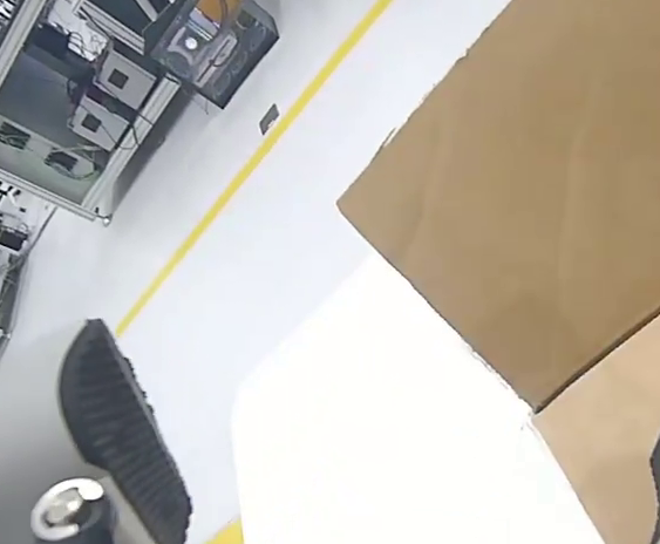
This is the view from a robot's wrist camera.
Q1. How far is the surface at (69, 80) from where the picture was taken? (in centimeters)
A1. 350.3 centimeters

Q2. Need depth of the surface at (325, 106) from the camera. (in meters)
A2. 2.160 meters

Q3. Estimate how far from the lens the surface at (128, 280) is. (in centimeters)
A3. 298.9 centimeters

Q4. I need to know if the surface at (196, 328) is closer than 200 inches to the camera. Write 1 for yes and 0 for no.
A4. 1

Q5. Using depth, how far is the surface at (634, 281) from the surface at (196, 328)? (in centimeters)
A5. 214.3 centimeters

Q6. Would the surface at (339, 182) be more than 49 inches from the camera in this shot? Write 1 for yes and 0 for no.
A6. 1

